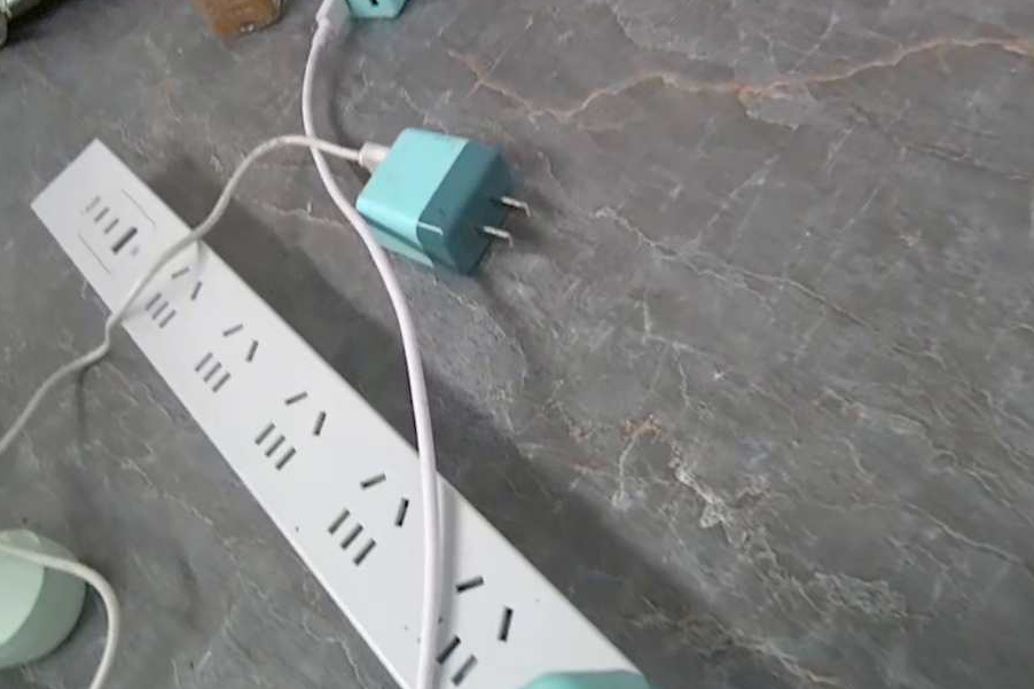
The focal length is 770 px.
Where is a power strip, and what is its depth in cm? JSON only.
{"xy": [306, 441], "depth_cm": 25.4}
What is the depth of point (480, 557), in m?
0.209
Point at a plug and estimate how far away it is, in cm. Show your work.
Location: (436, 203)
Opposite edges: (376, 165), (508, 234)
Span in pixels = sqrt((508 - 376)**2 + (234 - 165)**2) = 149 px
Actual span ~ 5.7 cm
Depth = focal length * actual span / span in pixels = 770 * 5.7 / 149 = 29.5 cm
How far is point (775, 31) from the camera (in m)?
0.288
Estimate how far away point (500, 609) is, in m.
0.202
